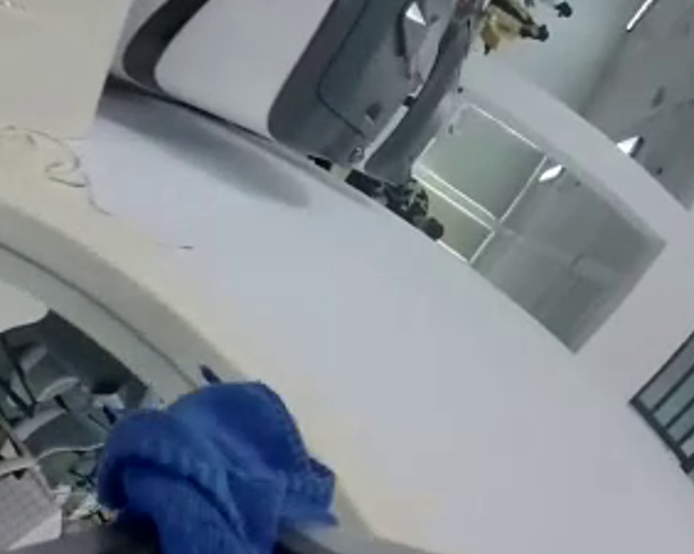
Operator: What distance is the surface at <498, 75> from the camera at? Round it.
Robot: about 193 cm
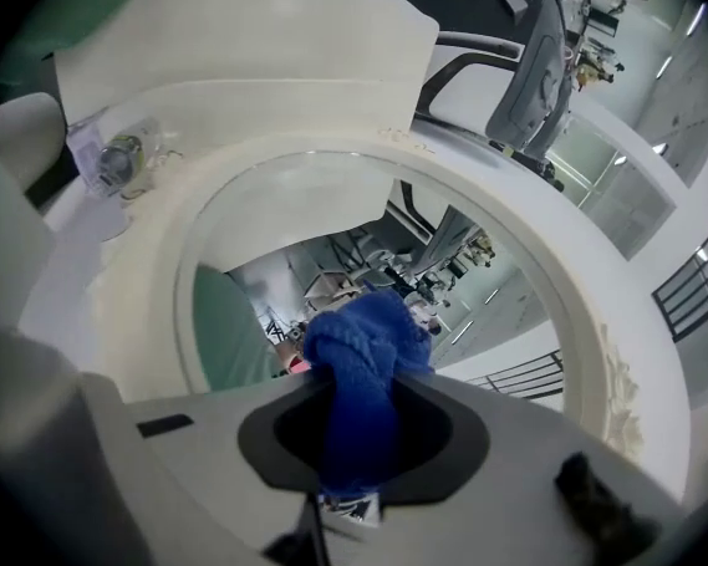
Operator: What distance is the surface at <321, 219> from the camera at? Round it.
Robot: about 72 cm
